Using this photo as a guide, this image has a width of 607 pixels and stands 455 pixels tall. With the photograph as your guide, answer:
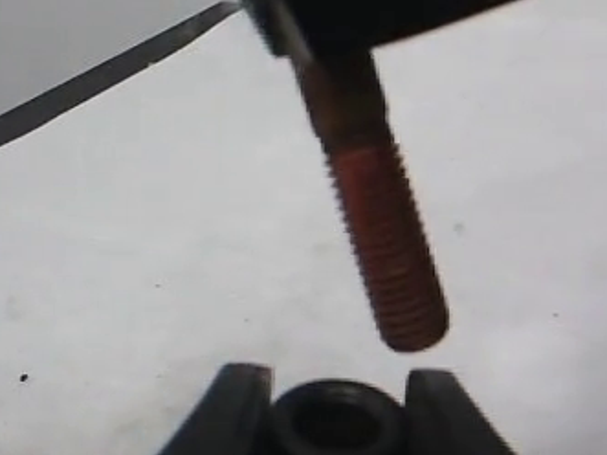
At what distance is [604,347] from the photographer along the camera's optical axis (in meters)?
0.386

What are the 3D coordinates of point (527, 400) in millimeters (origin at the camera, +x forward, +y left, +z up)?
(366, -90, -69)

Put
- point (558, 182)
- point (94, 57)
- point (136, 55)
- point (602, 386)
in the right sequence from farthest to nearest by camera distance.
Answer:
point (94, 57), point (136, 55), point (558, 182), point (602, 386)

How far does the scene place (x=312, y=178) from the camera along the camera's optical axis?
1.794 ft

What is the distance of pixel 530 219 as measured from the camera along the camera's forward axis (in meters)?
0.475

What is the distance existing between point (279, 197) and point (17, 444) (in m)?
0.212

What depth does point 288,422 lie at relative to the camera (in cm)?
10.7

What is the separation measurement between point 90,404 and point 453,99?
332mm

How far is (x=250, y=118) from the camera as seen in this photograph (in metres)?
0.634

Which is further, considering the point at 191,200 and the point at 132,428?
the point at 191,200

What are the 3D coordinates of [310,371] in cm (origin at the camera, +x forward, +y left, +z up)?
(39.8, -0.3, -6.3)

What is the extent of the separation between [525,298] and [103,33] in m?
0.722

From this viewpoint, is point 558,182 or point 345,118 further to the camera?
point 558,182

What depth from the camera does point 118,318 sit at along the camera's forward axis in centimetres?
45.1

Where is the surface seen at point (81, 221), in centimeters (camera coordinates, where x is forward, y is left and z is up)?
(53.8, 13.1, 0.4)

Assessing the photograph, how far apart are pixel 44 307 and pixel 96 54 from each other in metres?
0.626

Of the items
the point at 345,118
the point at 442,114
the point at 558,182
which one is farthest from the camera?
the point at 442,114

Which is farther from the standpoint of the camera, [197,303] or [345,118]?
[197,303]

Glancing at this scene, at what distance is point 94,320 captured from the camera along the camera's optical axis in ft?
1.483

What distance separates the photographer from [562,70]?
63.0cm

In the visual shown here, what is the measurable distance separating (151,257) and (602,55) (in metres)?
0.359

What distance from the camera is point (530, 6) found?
727 millimetres

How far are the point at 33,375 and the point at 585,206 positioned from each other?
0.291 metres
